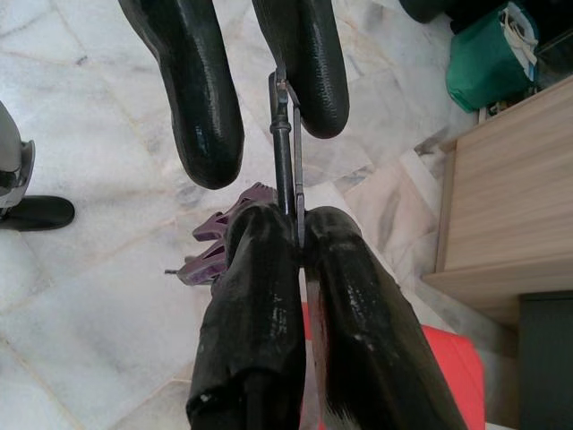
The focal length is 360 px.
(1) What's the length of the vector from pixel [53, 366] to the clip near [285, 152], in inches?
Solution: ~30.0 inches
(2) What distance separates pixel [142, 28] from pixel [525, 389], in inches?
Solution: I get 45.1 inches.
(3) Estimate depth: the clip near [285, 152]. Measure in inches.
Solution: I'd say 4.1 inches.
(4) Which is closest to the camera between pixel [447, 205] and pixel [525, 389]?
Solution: Pixel [525, 389], by the look of it.
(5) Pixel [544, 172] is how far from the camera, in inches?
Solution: I'd say 37.3 inches.
